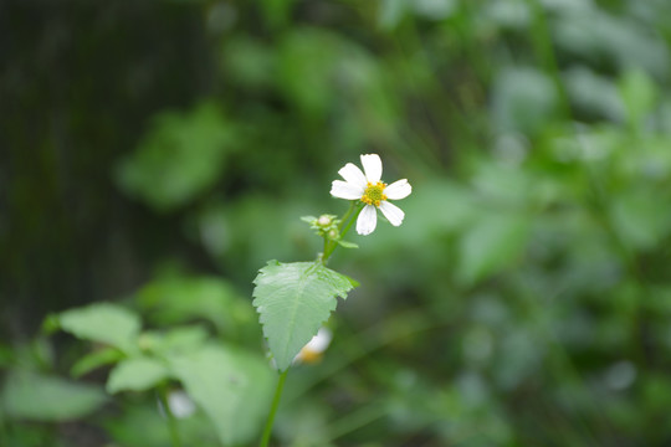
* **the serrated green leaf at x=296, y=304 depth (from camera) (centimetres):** 31.8
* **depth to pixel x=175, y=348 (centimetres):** 42.8
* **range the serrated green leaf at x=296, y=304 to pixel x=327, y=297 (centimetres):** 1.2
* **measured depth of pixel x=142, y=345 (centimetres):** 41.2
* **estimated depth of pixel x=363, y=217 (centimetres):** 34.1
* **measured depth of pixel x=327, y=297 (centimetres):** 32.2
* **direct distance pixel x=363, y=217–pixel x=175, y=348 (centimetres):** 13.8
